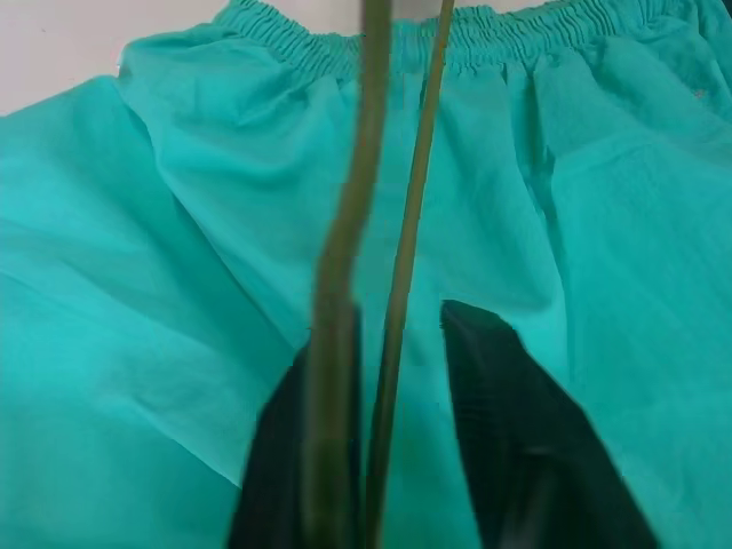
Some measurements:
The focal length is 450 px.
Relative to the camera, the spot at pixel (142, 50) is deeper than the spot at pixel (543, 373) by 10.8 cm.
The spot at pixel (25, 216) sits 15.8 cm from the camera.
Weighing the spot at pixel (621, 65) against the spot at pixel (517, 395) for camera distance, the nearer is the spot at pixel (517, 395).
Seen from the camera, the spot at pixel (121, 496) lies at a depth of 13.1 cm.
By my estimate, the spot at pixel (702, 214) is 14.3 cm from the camera.
